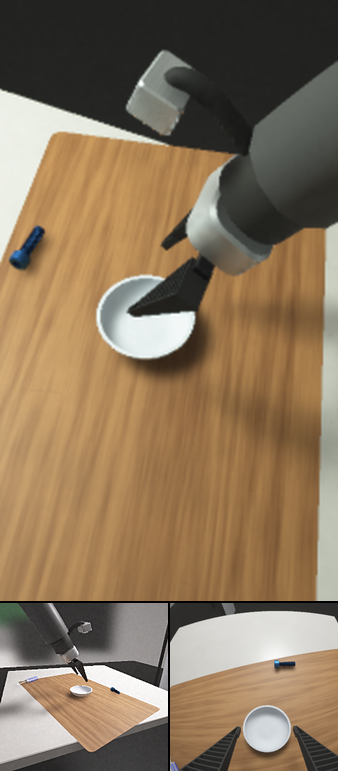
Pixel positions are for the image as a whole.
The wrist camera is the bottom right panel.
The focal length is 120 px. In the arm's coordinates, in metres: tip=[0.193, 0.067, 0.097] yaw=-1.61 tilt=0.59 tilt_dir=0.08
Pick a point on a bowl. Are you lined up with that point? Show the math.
Bowl: pixel (266, 728)
Going straight down, the gripper lands at: (270, 729)
Error right in the picture ~ -0.006 m
Error up in the picture ~ 0.001 m
Picture right, in the arm's axes = (cos(yaw), sin(yaw)) = (cos(-1.61), sin(-1.61)) = (-0.039, -0.999)
Picture up, in the arm's axes = (-sin(yaw), cos(yaw)) = (0.999, -0.039)
Move = error right * picture right + error up * picture up = -0.006 * (-0.039, -0.999) + 0.001 * (0.999, -0.039) = (0.001, 0.006) m
Goal = tip + move = (0.193, 0.067) + (0.001, 0.006) = (0.194, 0.073) m
Length of the move = sqrt(0.001**2 + 0.006**2) = 0.006 m
Lined up (within 0.02 m)? 0.006 < 0.02, so yes
